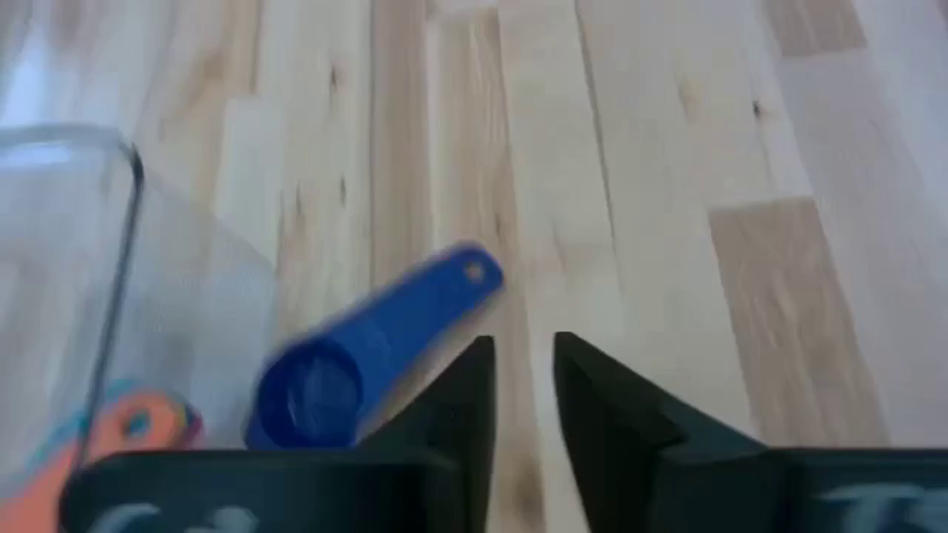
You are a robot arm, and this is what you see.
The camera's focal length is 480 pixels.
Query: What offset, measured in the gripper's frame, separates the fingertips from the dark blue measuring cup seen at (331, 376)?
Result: left by 8 cm, down by 6 cm, forward by 9 cm
